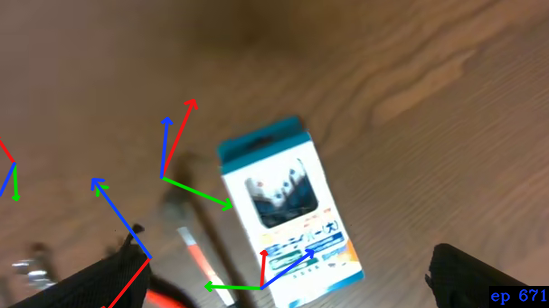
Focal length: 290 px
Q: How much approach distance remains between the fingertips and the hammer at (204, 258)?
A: Roughly 4.8 in
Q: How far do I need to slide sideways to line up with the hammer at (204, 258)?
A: Left: 2.8 in
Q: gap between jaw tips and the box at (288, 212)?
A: Roughly 5.5 in
